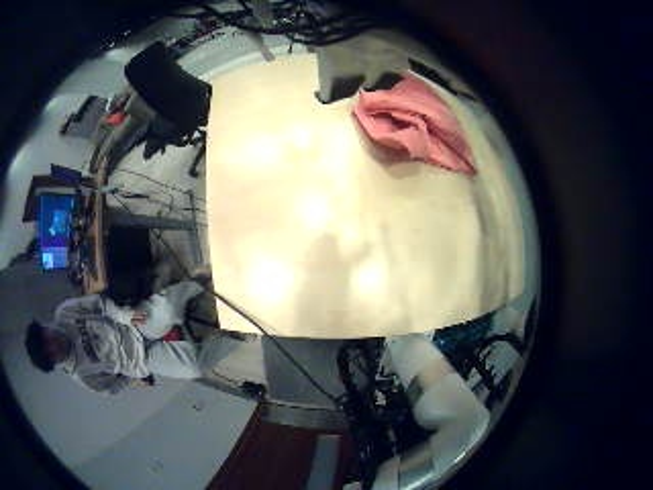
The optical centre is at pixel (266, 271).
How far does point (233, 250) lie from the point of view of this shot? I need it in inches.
12 in.
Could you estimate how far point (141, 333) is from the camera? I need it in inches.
26 in.
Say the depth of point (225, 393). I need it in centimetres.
135 cm.
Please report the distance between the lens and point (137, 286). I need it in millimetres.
1296 mm.
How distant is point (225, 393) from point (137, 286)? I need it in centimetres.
147 cm.
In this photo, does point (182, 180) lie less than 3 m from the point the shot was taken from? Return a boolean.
True
